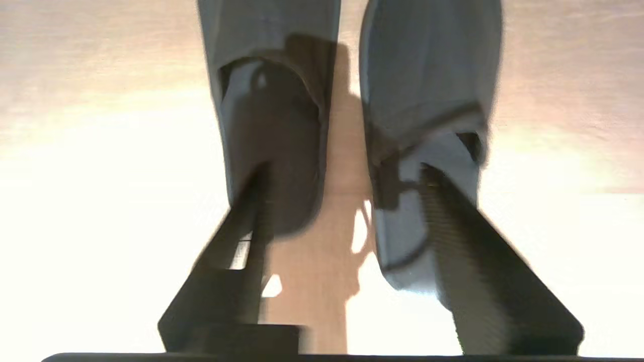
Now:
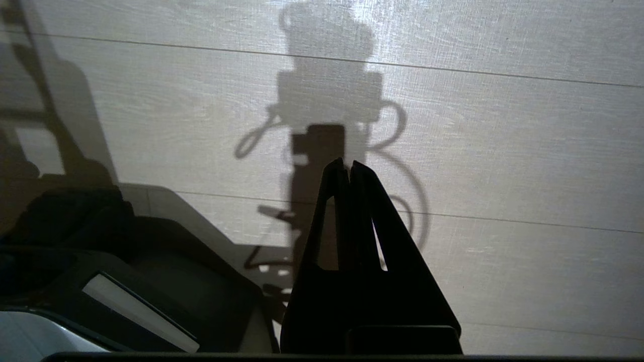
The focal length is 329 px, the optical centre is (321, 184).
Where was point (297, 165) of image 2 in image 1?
out of view
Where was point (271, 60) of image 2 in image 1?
out of view
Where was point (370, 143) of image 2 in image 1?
out of view
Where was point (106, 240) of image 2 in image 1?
out of view
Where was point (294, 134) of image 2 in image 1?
out of view
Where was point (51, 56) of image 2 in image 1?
out of view
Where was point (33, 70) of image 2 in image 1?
out of view
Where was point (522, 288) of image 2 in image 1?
out of view
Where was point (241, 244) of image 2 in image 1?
out of view
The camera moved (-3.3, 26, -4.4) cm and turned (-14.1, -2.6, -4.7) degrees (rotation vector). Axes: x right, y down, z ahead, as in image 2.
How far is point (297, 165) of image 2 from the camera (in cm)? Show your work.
Same point in image 1: out of view, so can't triangulate
Depth ≈ 43.6 cm
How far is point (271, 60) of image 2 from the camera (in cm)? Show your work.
Same point in image 1: out of view, so can't triangulate
Depth ≈ 38.8 cm
